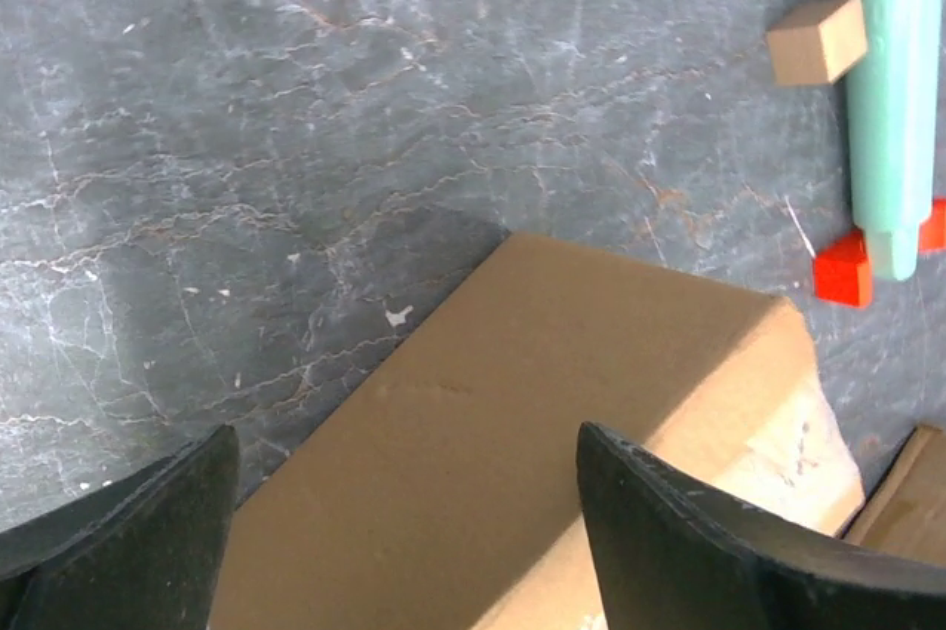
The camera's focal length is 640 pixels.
From the tips of the fingers, how far is it to the box at (409,593)?
The box at (409,593) is located 4.5 cm from the end effector's fingertips.

